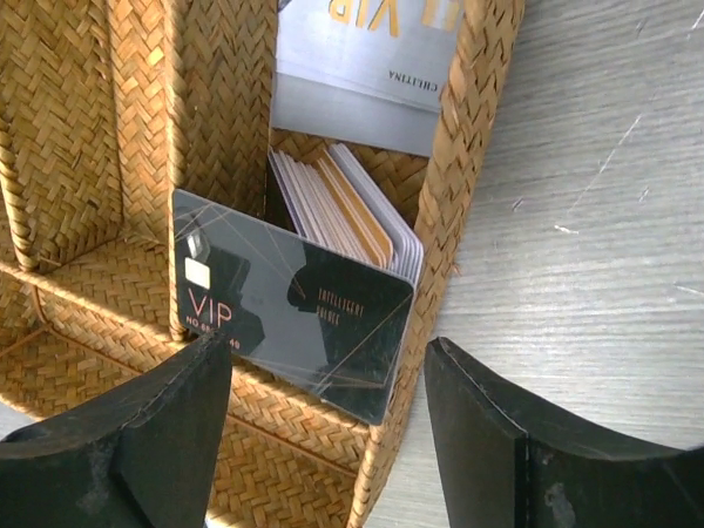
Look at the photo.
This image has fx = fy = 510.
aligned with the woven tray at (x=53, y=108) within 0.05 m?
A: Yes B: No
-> B
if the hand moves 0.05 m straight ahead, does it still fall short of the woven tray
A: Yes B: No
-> A
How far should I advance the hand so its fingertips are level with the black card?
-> 0.009 m
